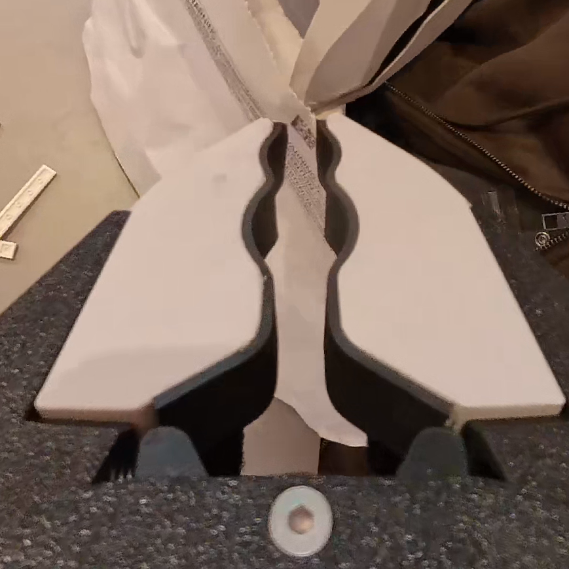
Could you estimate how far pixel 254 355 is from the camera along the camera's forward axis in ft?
0.24

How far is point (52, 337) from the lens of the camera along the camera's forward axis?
0.08 metres

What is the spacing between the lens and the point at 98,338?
7.6cm

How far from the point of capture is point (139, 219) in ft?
0.31

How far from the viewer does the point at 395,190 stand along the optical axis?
98mm

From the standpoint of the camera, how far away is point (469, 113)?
356 mm

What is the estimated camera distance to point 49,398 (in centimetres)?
7.0

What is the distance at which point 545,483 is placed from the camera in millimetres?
61

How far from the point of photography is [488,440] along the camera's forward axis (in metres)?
0.07
